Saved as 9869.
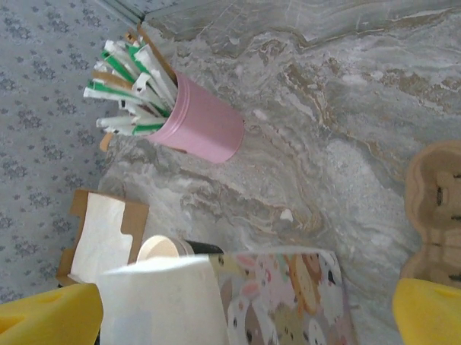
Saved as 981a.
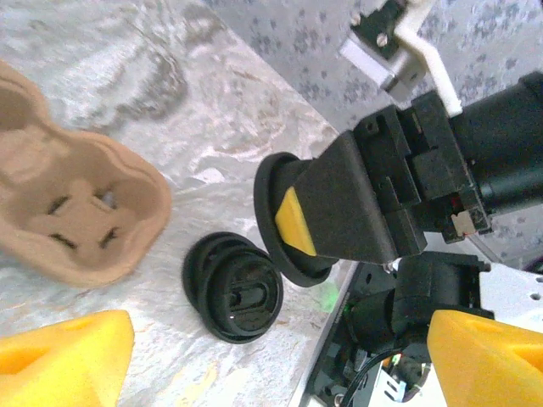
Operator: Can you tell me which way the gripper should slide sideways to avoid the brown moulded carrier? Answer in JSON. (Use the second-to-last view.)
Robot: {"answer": "left"}
